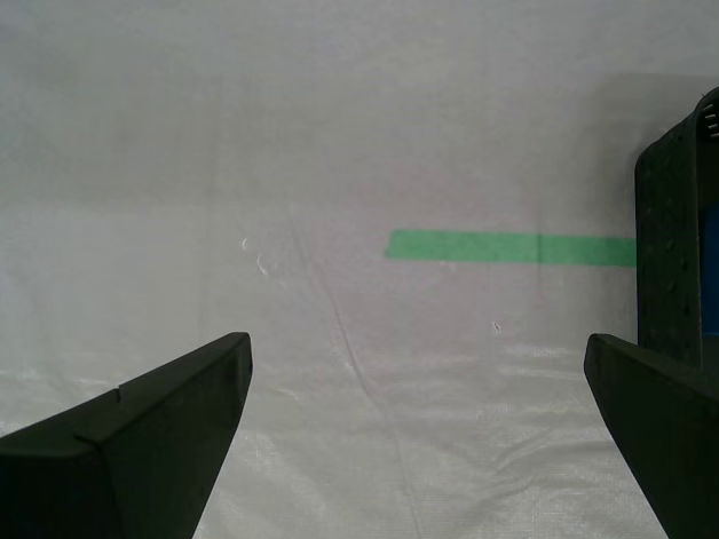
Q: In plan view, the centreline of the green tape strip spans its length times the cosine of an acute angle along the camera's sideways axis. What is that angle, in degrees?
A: 2
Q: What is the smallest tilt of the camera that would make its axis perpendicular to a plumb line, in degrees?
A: 83
